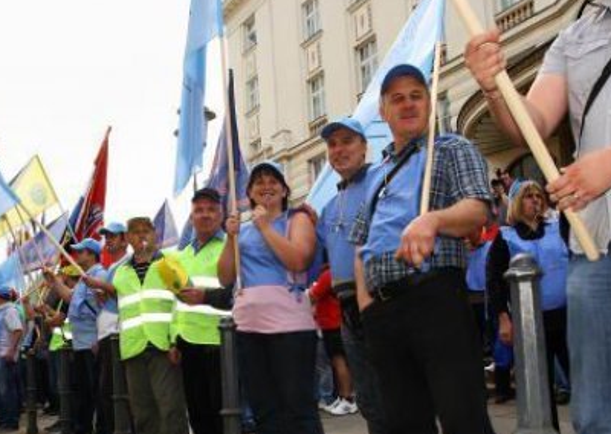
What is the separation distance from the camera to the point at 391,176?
3369 mm

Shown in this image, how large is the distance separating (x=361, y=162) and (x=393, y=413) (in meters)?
1.38

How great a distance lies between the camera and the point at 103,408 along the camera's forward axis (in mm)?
7051

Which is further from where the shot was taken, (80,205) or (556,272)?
(80,205)

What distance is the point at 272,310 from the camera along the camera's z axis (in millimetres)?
4160

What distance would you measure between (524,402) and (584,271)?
0.46 meters

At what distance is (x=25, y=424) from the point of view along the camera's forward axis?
440 inches

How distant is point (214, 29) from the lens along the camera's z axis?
186 inches

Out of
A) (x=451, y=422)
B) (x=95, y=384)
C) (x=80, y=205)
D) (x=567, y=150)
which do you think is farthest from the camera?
(x=567, y=150)

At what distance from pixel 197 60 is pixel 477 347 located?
2.83 metres

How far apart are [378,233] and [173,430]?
115 inches

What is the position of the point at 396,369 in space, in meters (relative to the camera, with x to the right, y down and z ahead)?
(0.39, 0.66, 3.18)

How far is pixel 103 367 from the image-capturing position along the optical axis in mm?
7052

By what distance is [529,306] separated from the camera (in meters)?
2.29

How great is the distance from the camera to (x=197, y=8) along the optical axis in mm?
4874

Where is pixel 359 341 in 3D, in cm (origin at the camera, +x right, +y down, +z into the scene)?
(31, 72, 421)

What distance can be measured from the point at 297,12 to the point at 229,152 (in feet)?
84.1

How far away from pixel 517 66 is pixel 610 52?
43.2 ft

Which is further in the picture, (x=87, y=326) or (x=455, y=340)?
(x=87, y=326)

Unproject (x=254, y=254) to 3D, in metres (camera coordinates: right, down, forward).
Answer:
(-0.31, 0.23, 4.36)

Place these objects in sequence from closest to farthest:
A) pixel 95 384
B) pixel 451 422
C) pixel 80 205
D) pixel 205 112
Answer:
pixel 451 422 < pixel 205 112 < pixel 95 384 < pixel 80 205

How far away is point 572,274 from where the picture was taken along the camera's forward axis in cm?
238

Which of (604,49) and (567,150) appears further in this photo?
(567,150)
